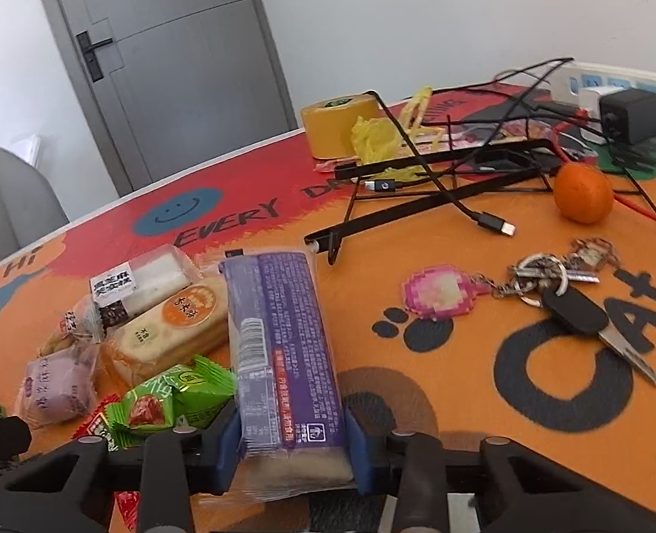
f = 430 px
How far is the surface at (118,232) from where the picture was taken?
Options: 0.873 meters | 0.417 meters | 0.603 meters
0.417 meters
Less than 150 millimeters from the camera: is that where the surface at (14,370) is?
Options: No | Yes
No
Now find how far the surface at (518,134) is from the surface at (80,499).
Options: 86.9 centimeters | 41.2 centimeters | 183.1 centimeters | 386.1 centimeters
41.2 centimeters
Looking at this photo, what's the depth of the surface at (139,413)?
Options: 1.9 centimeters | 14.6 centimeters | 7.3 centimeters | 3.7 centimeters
14.6 centimeters
